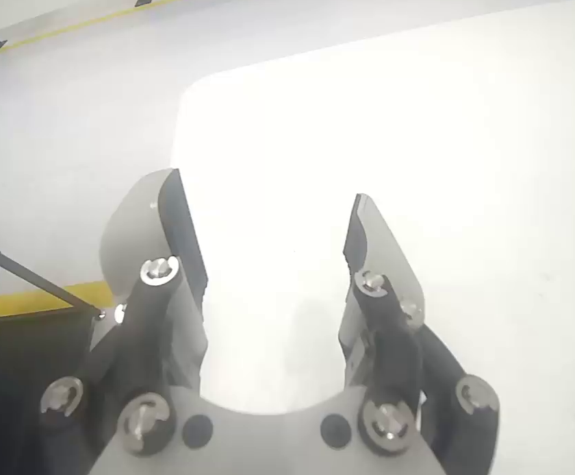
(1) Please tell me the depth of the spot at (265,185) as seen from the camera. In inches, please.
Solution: About 12.6 inches from the camera.
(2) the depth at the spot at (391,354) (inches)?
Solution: I'd say 3.1 inches.
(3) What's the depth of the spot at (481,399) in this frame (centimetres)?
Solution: That's 7.7 centimetres.
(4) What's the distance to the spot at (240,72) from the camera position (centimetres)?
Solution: Its depth is about 42.9 centimetres.
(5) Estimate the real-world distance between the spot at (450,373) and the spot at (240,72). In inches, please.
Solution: About 17.5 inches.
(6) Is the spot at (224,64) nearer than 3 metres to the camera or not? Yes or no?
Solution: Yes
